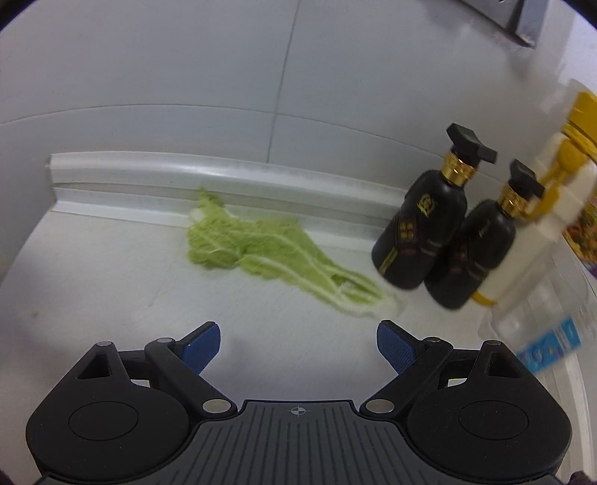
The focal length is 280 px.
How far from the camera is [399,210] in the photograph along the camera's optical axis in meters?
0.237

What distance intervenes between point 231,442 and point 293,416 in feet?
0.050

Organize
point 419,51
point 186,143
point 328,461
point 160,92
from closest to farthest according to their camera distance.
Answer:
point 328,461
point 419,51
point 160,92
point 186,143

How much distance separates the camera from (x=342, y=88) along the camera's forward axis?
186mm

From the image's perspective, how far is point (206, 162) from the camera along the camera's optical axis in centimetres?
22.8

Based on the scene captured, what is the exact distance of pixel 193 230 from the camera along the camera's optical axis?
22.4 centimetres

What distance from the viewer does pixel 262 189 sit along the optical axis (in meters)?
0.243

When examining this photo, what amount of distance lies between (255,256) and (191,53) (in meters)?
0.176

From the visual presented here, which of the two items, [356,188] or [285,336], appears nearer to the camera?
[285,336]

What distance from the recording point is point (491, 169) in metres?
0.226

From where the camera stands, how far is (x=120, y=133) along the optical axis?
0.202m

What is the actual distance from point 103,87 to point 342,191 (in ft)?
0.800

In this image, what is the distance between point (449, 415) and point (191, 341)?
90mm

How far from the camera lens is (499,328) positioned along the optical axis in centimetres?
22.6

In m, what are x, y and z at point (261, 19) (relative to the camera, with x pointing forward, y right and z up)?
(0.144, -0.027, 0.170)

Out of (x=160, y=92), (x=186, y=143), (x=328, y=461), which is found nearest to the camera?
(x=328, y=461)

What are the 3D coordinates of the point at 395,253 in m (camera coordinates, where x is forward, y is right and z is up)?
(0.237, 0.084, 0.005)

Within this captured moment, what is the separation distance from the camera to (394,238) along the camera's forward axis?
0.237m

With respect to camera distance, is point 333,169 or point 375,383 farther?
point 333,169

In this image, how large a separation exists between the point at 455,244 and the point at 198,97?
0.828ft

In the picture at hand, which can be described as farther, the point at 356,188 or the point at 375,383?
the point at 356,188

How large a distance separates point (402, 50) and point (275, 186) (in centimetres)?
16.0

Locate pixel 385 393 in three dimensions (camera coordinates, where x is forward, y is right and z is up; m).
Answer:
(0.062, 0.022, -0.034)
